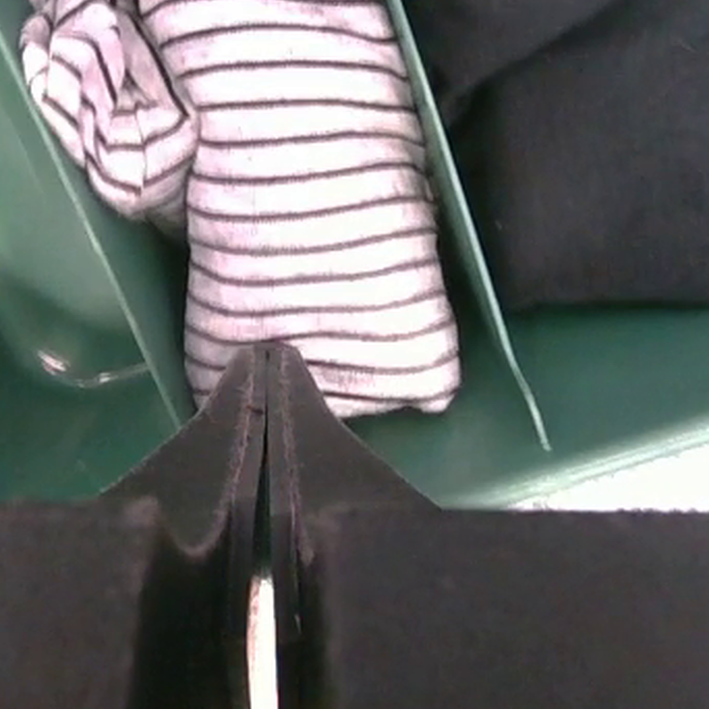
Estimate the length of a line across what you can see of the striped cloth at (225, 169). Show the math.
Actual size: about 5.4 cm
Opposite edges: (104, 200), (417, 122)
Size in the image = sqrt((417 - 104)^2 + (200 - 122)^2) = 323 px
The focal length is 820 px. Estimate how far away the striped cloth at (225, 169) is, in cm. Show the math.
Depth = focal length * actual size / size in the image = 820 * 5.4 / 323 = 13.7 cm
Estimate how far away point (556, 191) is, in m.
0.141
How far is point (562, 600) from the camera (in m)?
0.032
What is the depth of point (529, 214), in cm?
14.3
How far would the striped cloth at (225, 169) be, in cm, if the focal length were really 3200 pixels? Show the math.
Depth = focal length * actual size / size in the image = 3200 * 5.4 / 323 = 53.5 cm
